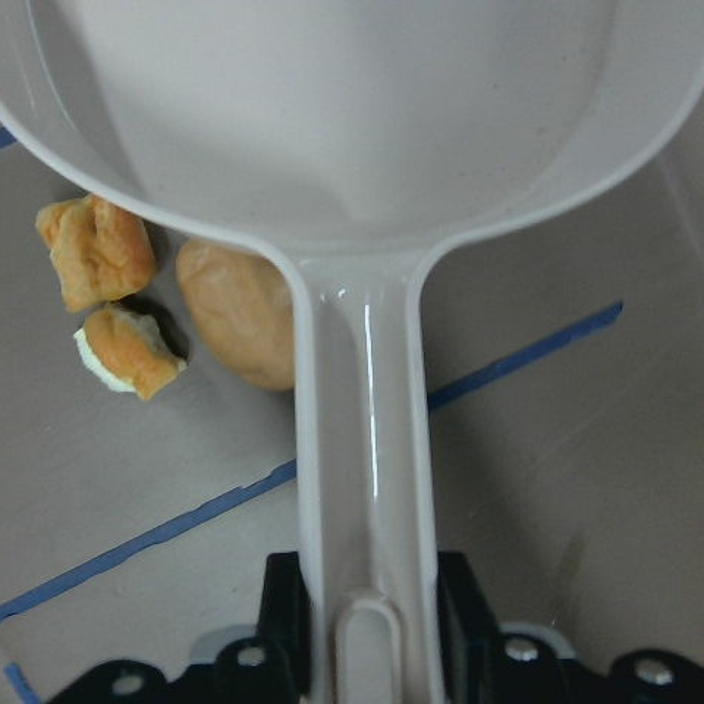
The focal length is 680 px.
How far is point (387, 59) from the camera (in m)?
0.23
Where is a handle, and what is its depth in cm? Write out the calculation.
Pixel: (364, 470)
Endpoints: (297, 483), (431, 477)
Apparent size = sqrt((431 - 297)**2 + (483 - 477)**2) = 134 px
Physical size ~ 3.0 cm
Distance from the camera = focal length * physical size / apparent size = 680 * 3.0 / 134 = 15.2 cm
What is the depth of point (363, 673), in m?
0.14
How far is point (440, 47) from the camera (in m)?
0.23
